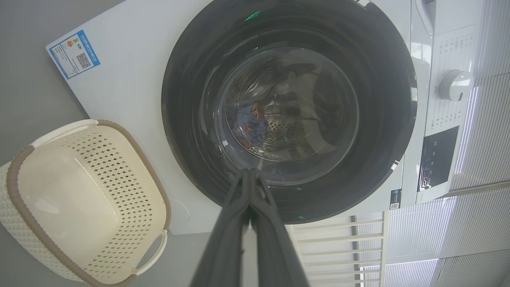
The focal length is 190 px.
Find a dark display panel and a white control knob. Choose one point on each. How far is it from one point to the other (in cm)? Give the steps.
Dark display panel: at (437, 157), depth: about 39.4 cm
White control knob: at (456, 85), depth: about 31.4 cm
Offset across the image: about 13.7 cm
Depth offset = 39.4 - 31.4 = 8.0 cm
Distance = sqrt(offset across the image^2 + depth offset^2) = sqrt(13.7^2 + 8.0^2) = 15.9 cm
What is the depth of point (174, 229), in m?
0.592
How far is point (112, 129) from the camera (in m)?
0.385
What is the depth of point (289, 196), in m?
0.435
